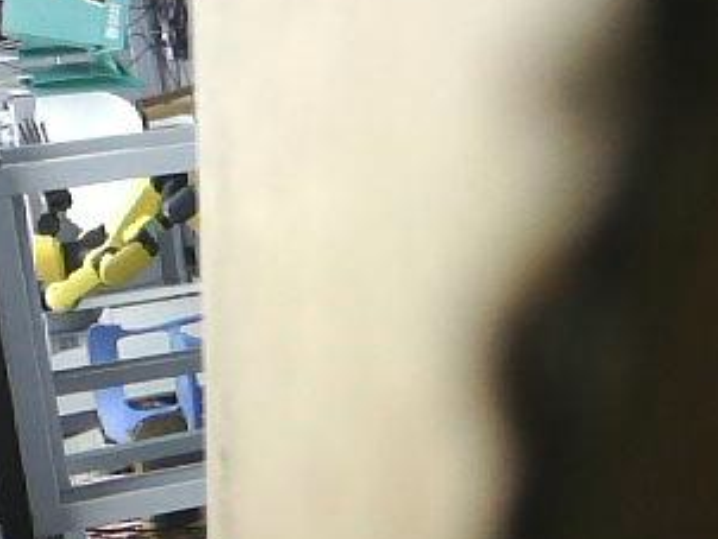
Of the point at (72,93) and the point at (43,345), the one sitting further away is the point at (72,93).
The distance from the camera to the point at (63,112) is 11.0 ft.
Seen from the camera, the point at (36,352) lies at a depth of 5.9 ft.
The camera sees the point at (34,350) at a depth of 5.8 ft.
